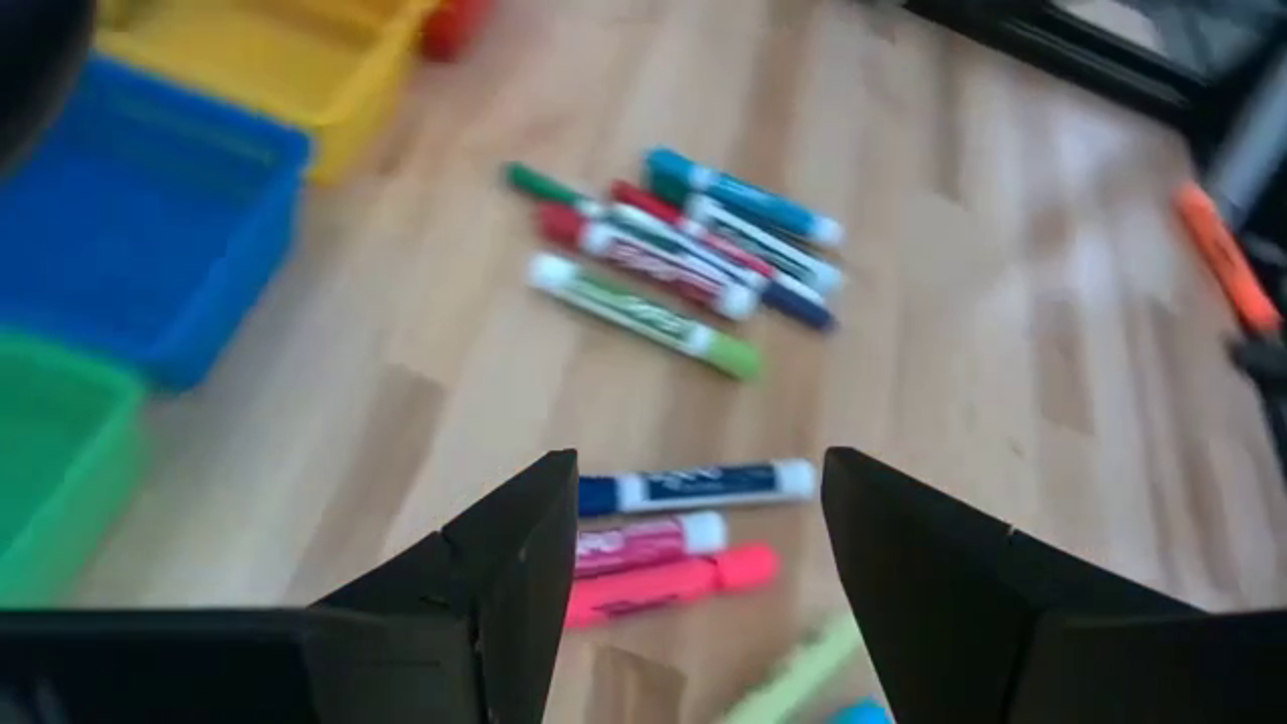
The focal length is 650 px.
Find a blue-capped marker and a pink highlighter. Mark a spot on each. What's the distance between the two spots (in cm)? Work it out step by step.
Blue-capped marker: at (771, 210), depth: about 37.9 cm
Pink highlighter: at (672, 584), depth: about 26.5 cm
Gap across the image: about 19.0 cm
Depth gap = 37.9 - 26.5 = 11.4 cm
Distance = sqrt(gap across the image^2 + depth gap^2) = sqrt(19.0^2 + 11.4^2) = 22.2 cm
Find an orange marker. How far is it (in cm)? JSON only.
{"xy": [1195, 204], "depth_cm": 51.7}
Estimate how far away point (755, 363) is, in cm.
32.8
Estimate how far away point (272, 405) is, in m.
0.270
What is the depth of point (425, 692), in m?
0.050
